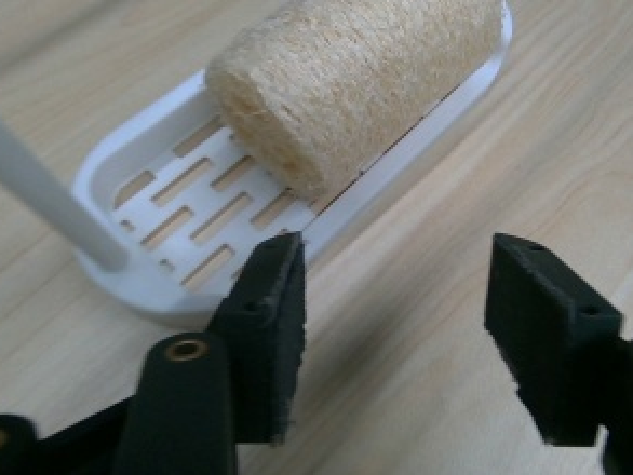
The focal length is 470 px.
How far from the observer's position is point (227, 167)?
0.15 metres

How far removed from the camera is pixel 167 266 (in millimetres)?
141

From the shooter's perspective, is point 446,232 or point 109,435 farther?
point 446,232

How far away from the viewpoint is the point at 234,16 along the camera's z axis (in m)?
0.18

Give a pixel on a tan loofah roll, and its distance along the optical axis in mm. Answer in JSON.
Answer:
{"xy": [357, 74], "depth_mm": 125}

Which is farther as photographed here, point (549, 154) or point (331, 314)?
point (549, 154)

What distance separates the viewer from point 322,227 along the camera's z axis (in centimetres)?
14.4

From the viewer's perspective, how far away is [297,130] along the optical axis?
0.12 m

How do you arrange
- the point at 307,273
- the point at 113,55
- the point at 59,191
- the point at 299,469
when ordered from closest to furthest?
the point at 59,191
the point at 299,469
the point at 307,273
the point at 113,55

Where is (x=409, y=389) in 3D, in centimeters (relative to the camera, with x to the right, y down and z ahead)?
(2.6, 4.3, 12.9)

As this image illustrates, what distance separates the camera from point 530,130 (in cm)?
16.5

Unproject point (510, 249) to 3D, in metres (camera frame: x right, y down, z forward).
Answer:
(0.038, 0.002, 0.088)

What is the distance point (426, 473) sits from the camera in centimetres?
12.1

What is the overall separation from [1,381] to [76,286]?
30 mm

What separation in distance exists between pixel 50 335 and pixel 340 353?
8.0cm

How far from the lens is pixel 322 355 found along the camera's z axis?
0.13m

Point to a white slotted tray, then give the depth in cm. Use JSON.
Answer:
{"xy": [173, 199], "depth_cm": 14.9}

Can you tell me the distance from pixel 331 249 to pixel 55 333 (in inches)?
3.17

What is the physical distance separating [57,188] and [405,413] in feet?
0.33
